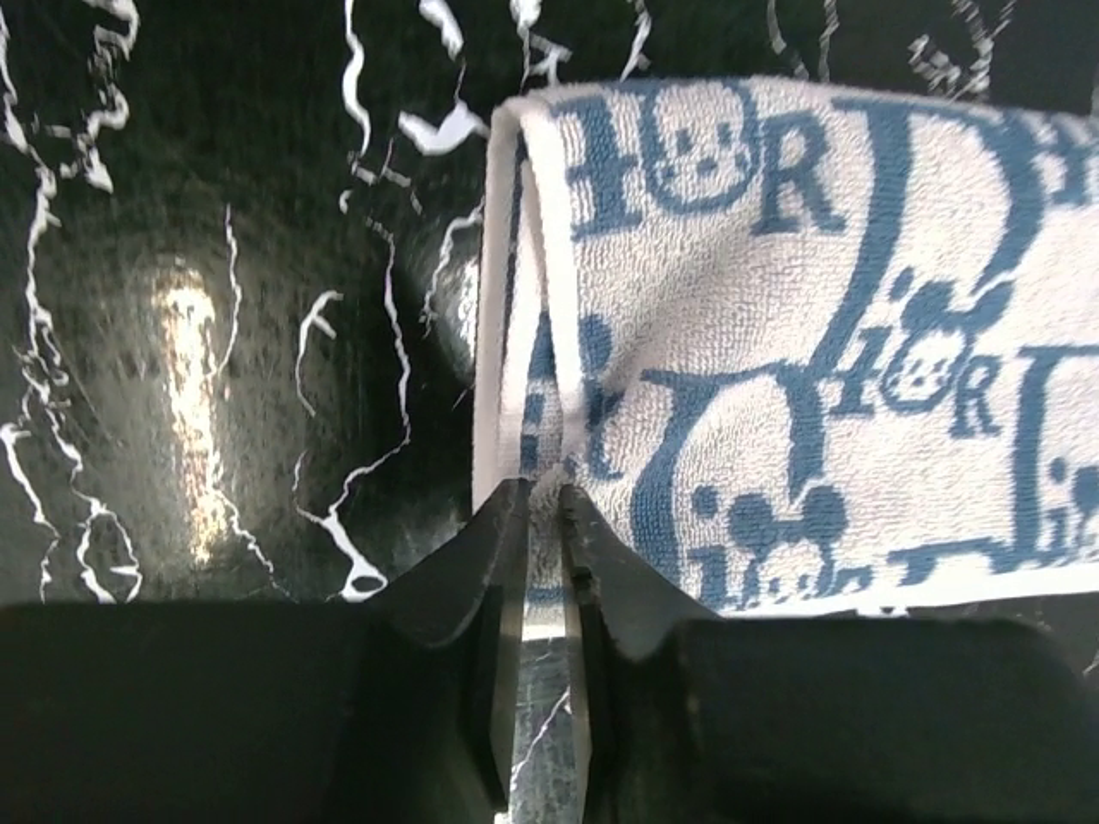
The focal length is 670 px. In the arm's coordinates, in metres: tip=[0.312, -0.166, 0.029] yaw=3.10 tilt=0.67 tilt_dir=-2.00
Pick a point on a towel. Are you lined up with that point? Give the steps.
Towel: pixel (787, 316)
Spot straight below the gripper: (543, 505)
Error right in the picture ~ 0.053 m
Error up in the picture ~ 0.041 m
Picture right, in the arm's axes = (cos(yaw), sin(yaw)) = (cos(3.10), sin(3.10)) = (-0.999, 0.042)
Picture up, in the arm's axes = (-sin(yaw), cos(yaw)) = (-0.042, -0.999)
Move = error right * picture right + error up * picture up = 0.053 * (-0.999, 0.042) + 0.041 * (-0.042, -0.999) = (-0.055, -0.039) m
New position = tip + move = (0.312, -0.166) + (-0.055, -0.039) = (0.257, -0.205) m
Length of the move = sqrt((-0.055)**2 + (-0.039)**2) = 0.067 m
Lined up (within 0.02 m)? 0.067 >= 0.02, so no
